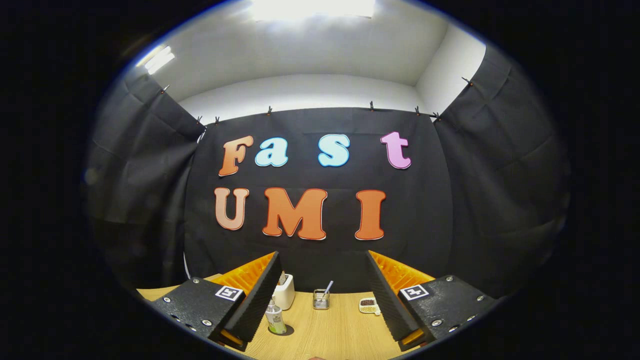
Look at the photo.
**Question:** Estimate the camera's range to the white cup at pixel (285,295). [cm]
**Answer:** It's 48.7 cm away.

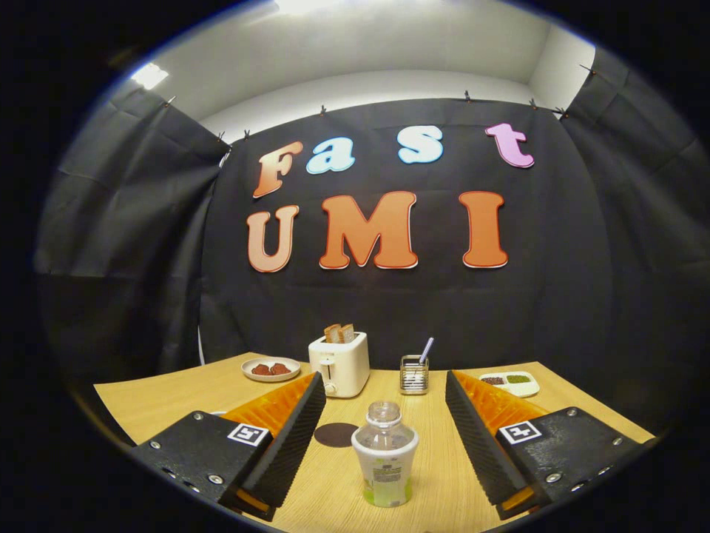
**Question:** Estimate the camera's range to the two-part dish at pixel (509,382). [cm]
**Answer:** It's 44.2 cm away.

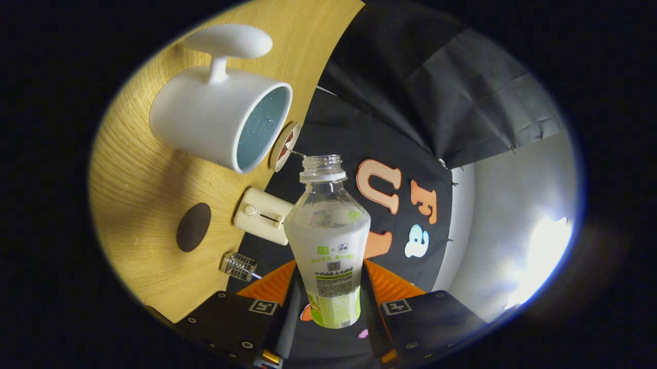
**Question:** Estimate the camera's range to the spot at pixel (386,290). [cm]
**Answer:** It's 8.7 cm away.

